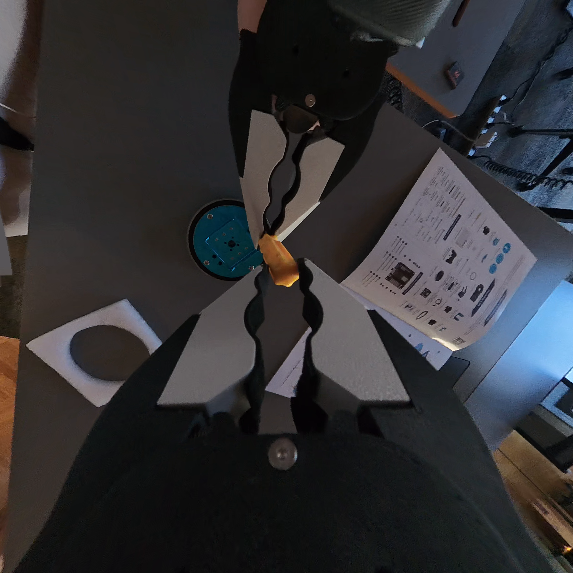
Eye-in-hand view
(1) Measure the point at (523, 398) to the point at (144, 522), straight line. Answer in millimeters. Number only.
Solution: 2018
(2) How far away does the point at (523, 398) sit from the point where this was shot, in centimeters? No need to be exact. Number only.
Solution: 138
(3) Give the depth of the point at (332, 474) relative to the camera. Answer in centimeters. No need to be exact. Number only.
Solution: 5
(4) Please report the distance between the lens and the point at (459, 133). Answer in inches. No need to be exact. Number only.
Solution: 57
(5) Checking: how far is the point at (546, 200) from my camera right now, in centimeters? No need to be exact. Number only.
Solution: 176
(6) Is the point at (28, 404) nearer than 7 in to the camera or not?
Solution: no
